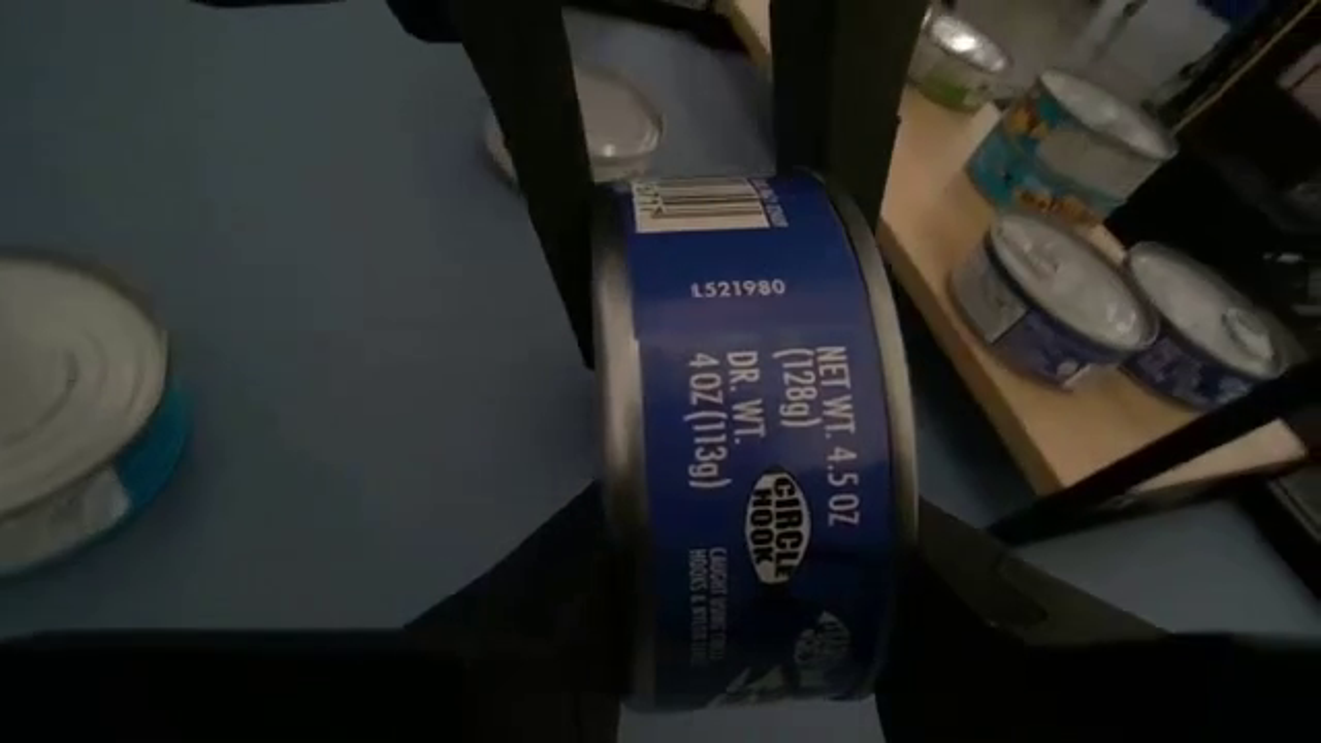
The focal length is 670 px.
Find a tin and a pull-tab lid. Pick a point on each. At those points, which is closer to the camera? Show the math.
Tin: at (750, 343), depth ≈ 7.4 cm
Pull-tab lid: at (1061, 271), depth ≈ 27.9 cm
Comparison: 7.4 < 27.9
Closer: tin
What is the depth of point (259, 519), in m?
0.189
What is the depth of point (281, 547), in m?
0.187
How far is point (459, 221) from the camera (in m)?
0.284
